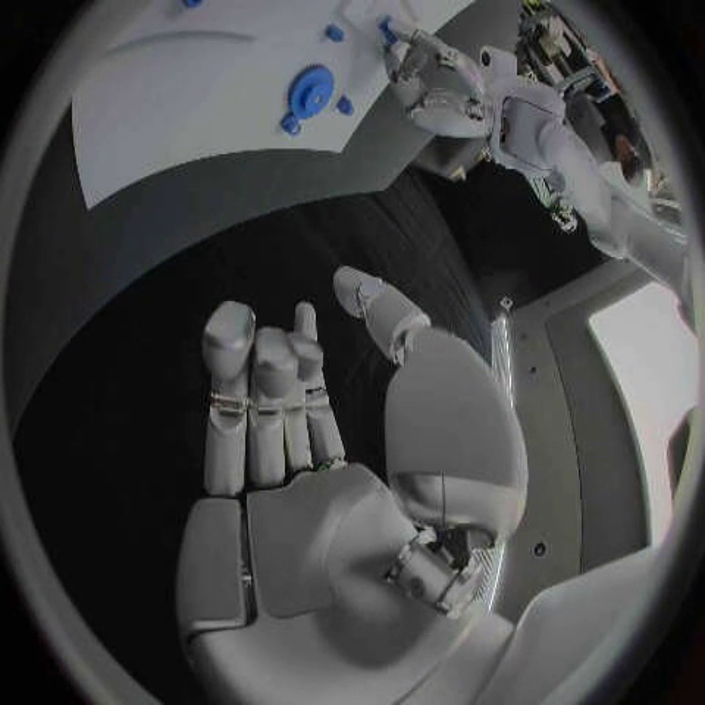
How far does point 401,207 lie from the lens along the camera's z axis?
4.925 ft

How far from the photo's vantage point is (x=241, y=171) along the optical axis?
198 mm

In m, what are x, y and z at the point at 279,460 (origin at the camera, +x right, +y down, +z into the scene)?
(-0.033, 0.043, 0.088)

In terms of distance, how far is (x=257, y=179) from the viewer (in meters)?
0.236

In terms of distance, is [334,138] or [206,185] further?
[334,138]

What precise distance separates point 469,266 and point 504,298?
2.292ft

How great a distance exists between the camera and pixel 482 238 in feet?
7.136

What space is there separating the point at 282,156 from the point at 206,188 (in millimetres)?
119

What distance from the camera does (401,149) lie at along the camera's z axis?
45.3cm

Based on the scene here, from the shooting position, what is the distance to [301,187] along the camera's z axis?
13.23 inches

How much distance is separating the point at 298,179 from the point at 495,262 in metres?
3.020

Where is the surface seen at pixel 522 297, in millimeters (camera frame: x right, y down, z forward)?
(2634, -654, 2222)

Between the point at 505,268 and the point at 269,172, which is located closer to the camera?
the point at 269,172

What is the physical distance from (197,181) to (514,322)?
3457 mm

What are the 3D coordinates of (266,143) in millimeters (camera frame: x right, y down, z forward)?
(-102, -214, 186)

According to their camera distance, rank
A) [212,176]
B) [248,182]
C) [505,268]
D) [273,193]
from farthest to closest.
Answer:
[505,268] → [273,193] → [248,182] → [212,176]

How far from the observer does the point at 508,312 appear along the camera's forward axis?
2416 mm

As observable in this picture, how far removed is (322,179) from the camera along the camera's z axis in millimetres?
363

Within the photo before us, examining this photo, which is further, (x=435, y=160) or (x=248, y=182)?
(x=435, y=160)

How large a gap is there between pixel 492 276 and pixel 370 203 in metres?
2.235

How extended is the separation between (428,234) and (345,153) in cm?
175.2

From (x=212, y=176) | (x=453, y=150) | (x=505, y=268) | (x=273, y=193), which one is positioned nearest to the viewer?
(x=212, y=176)

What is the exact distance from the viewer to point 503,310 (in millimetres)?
2449
